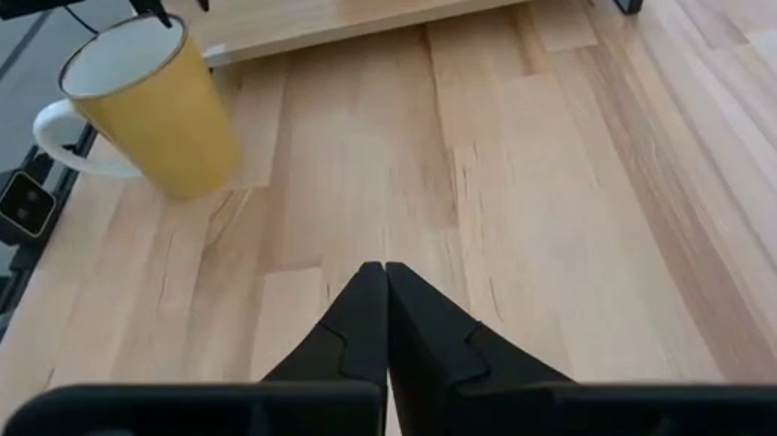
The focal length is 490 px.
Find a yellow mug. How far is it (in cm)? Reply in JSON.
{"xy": [135, 84], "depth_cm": 30.6}
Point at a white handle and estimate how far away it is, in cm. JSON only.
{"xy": [59, 111], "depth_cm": 33.6}
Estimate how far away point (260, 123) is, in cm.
43.6
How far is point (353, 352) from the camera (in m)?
0.065
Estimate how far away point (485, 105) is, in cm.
38.6
